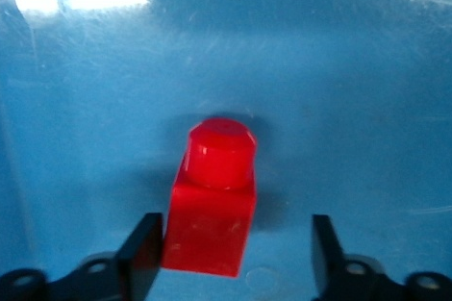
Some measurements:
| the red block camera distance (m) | 0.13 |
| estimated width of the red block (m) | 0.03 |
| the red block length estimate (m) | 0.06 |
